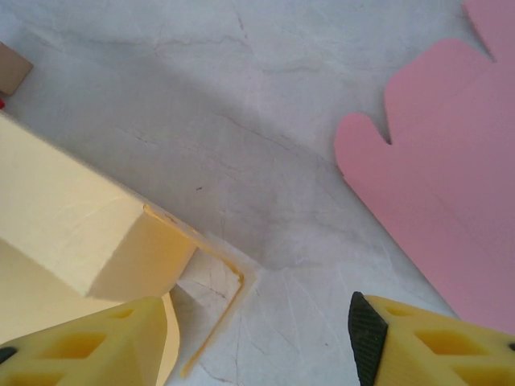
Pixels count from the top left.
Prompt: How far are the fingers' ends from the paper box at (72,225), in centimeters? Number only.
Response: 7.4

